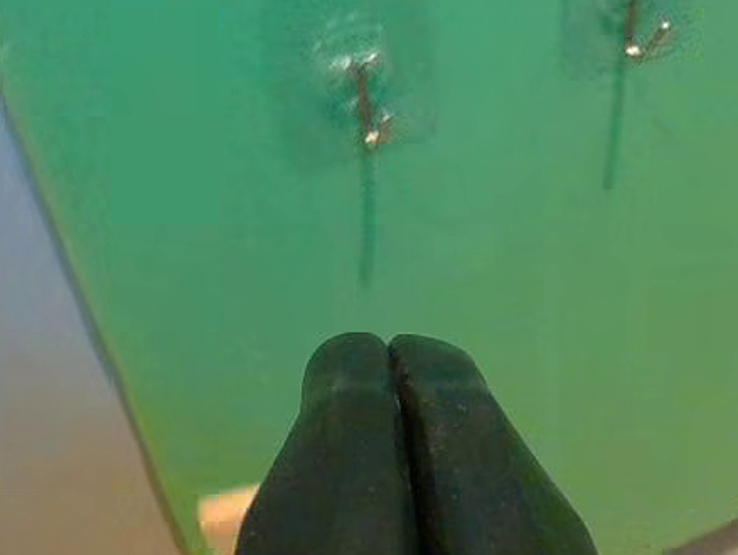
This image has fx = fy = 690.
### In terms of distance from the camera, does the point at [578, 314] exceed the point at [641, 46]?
Yes

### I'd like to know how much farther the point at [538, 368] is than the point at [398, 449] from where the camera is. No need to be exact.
The gap is 0.23 metres.

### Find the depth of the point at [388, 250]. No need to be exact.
The camera is 0.25 metres from the point at [388, 250].

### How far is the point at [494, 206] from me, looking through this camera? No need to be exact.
0.26 metres from the camera.

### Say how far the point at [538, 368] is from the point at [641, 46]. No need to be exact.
Around 0.13 metres.

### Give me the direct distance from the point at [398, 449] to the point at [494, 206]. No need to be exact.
0.20 metres or so.

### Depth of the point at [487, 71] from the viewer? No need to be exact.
That's 0.24 metres.

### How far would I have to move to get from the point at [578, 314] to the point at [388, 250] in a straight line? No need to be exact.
Roughly 0.10 metres in a straight line.

